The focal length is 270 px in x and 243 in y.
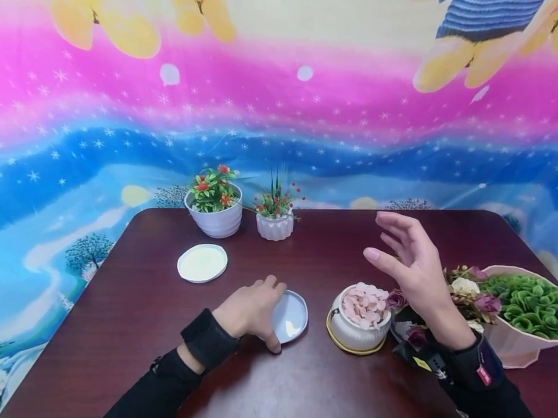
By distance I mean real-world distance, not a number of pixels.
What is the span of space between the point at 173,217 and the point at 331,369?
575 mm

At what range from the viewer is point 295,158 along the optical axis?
0.666m

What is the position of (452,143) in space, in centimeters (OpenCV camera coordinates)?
(40.1, -16.9, 61.6)

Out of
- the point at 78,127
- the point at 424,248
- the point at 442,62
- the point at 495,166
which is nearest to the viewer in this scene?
the point at 424,248

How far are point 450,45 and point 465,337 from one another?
45.6 cm

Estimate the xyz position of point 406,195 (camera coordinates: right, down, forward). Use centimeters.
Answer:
(34.1, -3.9, 71.8)

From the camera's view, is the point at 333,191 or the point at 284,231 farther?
the point at 333,191

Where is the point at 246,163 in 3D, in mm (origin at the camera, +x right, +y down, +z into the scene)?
(-79, -126, 681)

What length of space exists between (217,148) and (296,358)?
499 millimetres

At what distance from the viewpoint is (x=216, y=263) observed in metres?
0.596

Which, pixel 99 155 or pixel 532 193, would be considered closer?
pixel 99 155

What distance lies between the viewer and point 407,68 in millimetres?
451

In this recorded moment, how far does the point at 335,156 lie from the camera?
62.7 centimetres

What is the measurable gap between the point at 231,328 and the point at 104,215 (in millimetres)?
449

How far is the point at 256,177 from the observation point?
70.0 centimetres

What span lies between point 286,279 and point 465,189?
1.719 feet

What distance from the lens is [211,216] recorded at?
602 millimetres

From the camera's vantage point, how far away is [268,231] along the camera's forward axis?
0.641 metres

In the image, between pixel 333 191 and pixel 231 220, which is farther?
pixel 333 191

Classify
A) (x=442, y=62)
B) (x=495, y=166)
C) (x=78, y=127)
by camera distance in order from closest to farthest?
(x=442, y=62)
(x=78, y=127)
(x=495, y=166)

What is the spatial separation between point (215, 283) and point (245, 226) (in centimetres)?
18.9

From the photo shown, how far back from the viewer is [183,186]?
702mm

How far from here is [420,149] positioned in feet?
2.089
